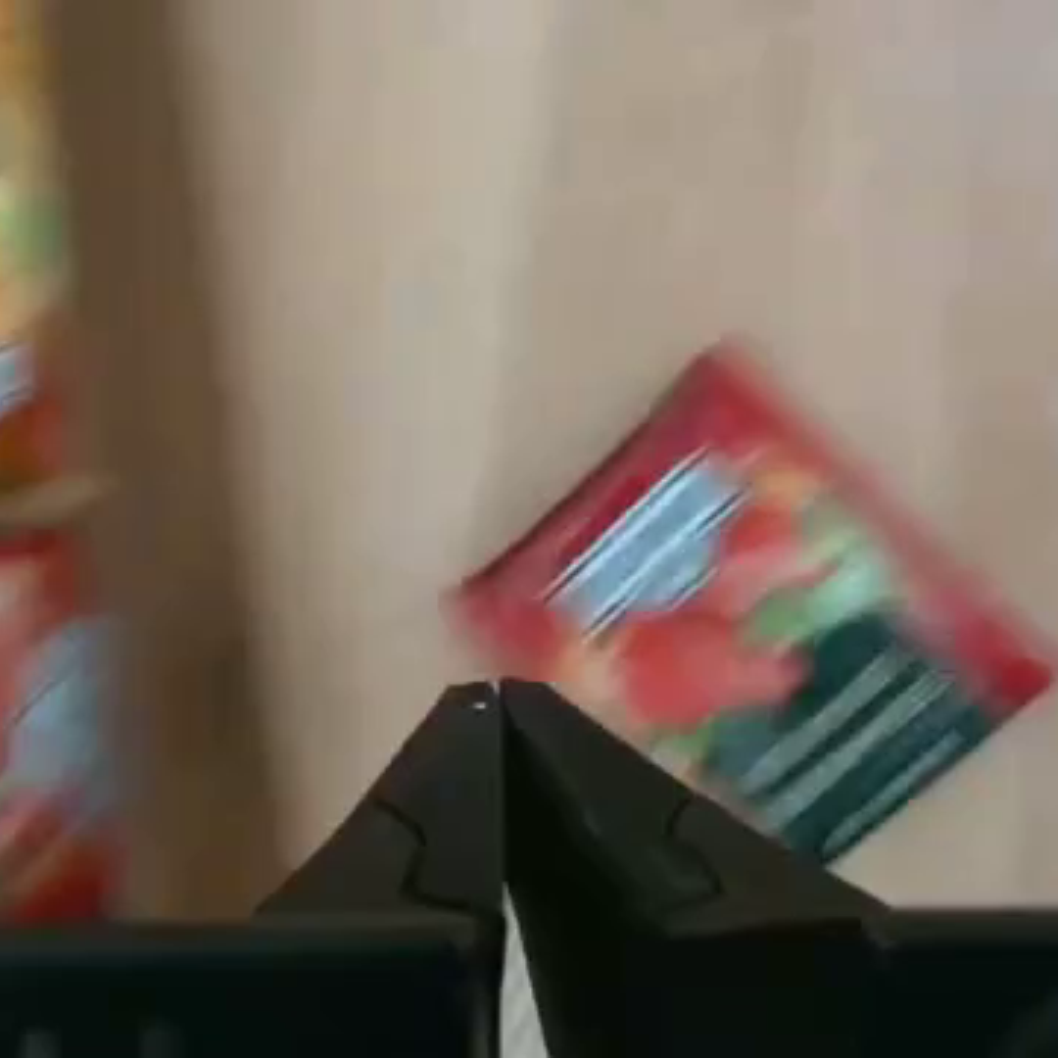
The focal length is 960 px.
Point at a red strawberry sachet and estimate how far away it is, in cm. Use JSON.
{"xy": [739, 606], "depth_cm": 17.1}
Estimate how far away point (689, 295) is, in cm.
17.5
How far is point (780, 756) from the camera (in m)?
0.169
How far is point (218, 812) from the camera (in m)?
0.192
